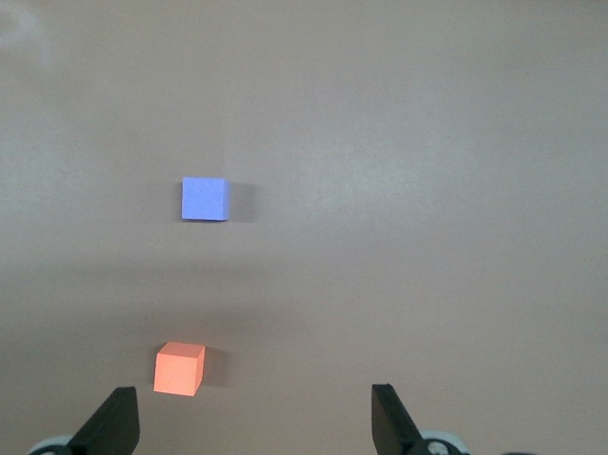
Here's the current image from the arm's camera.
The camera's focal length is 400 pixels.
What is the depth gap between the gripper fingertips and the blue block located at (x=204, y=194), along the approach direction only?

41.9 centimeters

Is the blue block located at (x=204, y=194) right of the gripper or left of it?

left

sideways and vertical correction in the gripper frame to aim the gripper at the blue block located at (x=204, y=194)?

left 9.5 centimeters, up 8.8 centimeters

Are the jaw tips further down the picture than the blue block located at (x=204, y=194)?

yes

